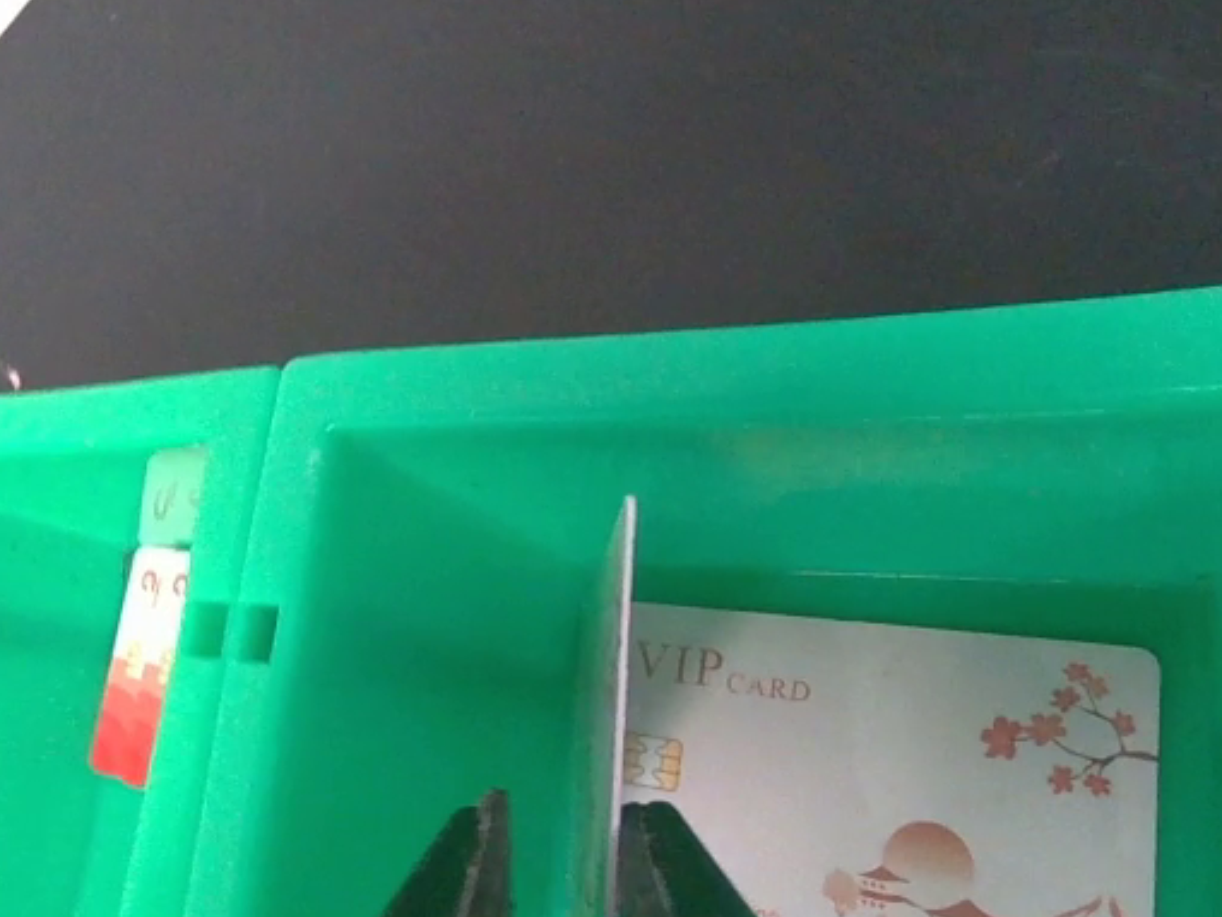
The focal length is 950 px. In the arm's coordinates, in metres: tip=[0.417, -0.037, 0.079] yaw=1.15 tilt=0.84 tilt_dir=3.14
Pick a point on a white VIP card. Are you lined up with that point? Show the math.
White VIP card: pixel (908, 838)
Going straight down, the gripper lands at: (734, 840)
Gap right in the image ≈ 0.027 m
Gap up in the image ≈ 0.000 m
Image right, in the arm's axes = (cos(yaw), sin(yaw)) = (cos(1.15), sin(1.15)) = (0.408, 0.913)
Image up, in the arm's axes = (-sin(yaw), cos(yaw)) = (-0.913, 0.408)
Move = gap right × image right + gap up × image up = 0.027 × (0.408, 0.913) + 0.000 × (-0.913, 0.408) = (0.011, 0.025) m
Target = tip + move = (0.417, -0.037) + (0.011, 0.025) = (0.428, -0.012) m
Length of the move = √(0.011² + 0.025²) = 0.027 m
Lined up (within 0.02 m)? 0.027 ≥ 0.02, so no
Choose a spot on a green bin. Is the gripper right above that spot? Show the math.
Green bin: pixel (739, 393)
Going straight down, the gripper lands at: (734, 840)
Gap right in the image ≈ 0.023 m
Gap up in the image ≈ 0.043 m
Image right, in the arm's axes = (cos(yaw), sin(yaw)) = (cos(1.15), sin(1.15)) = (0.408, 0.913)
Image up, in the arm's axes = (-sin(yaw), cos(yaw)) = (-0.913, 0.408)
Move = gap right × image right + gap up × image up = 0.023 × (0.408, 0.913) + 0.043 × (-0.913, 0.408) = (-0.030, 0.039) m
Target = tip + move = (0.417, -0.037) + (-0.030, 0.039) = (0.387, 0.002) m
Length of the move = √((-0.030)² + 0.039²) = 0.049 m
Lined up (within 0.02 m)? 0.049 ≥ 0.02, so no
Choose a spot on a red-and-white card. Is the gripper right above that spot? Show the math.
Red-and-white card: pixel (138, 682)
Going straight down, the gripper lands at: (734, 840)
Gap right in the image ≈ -0.136 m
Gap up in the image ≈ 0.034 m
Image right, in the arm's axes = (cos(yaw), sin(yaw)) = (cos(1.15), sin(1.15)) = (0.408, 0.913)
Image up, in the arm's axes = (-sin(yaw), cos(yaw)) = (-0.913, 0.408)
Move = gap right × image right + gap up × image up = -0.136 × (0.408, 0.913) + 0.034 × (-0.913, 0.408) = (-0.087, -0.110) m
Target = tip + move = (0.417, -0.037) + (-0.087, -0.110) = (0.330, -0.147) m
Length of the move = √((-0.087)² + (-0.110)²) = 0.140 m
Lined up (within 0.02 m)? 0.140 ≥ 0.02, so no
